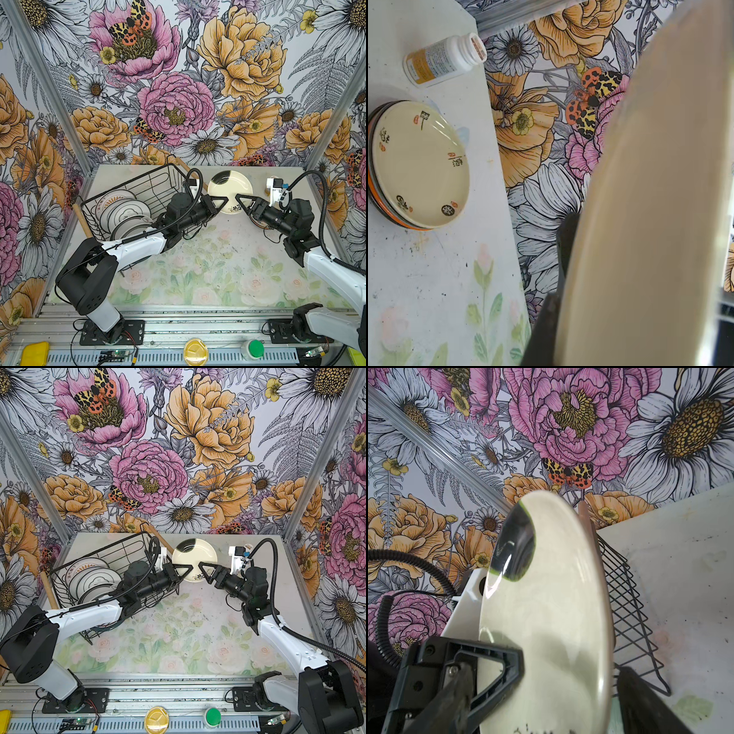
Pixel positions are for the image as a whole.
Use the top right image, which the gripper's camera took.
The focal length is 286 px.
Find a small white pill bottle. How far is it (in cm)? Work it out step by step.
Pixel: (444, 61)
Edge pixels: (405, 74), (483, 45)
Size in the image = √((483 - 405)² + (74 - 45)²) = 83 px
True size ≈ 11.6 cm
Distance = focal length × true size / size in the image = 286 × 11.6 / 83 = 40.0 cm
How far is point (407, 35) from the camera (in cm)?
42.6
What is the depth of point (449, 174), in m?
0.41
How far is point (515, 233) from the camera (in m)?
0.68
